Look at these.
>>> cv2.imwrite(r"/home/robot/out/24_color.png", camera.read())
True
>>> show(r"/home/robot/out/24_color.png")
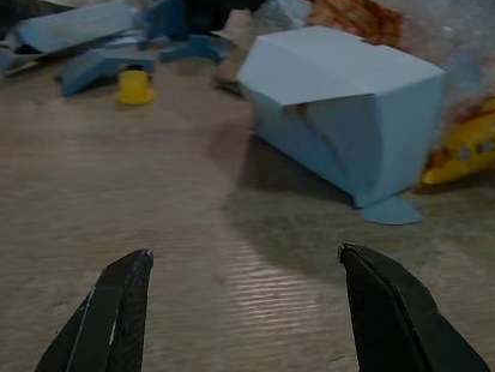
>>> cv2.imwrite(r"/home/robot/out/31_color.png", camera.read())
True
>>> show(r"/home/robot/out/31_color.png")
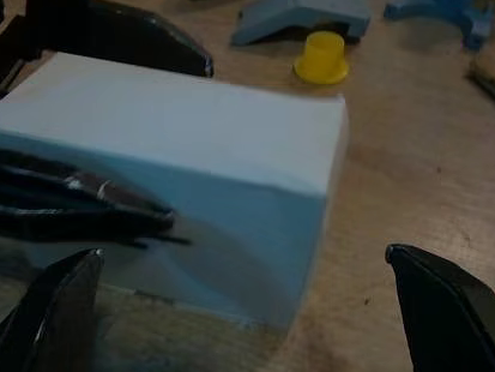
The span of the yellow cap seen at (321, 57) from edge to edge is 2.6 cm.
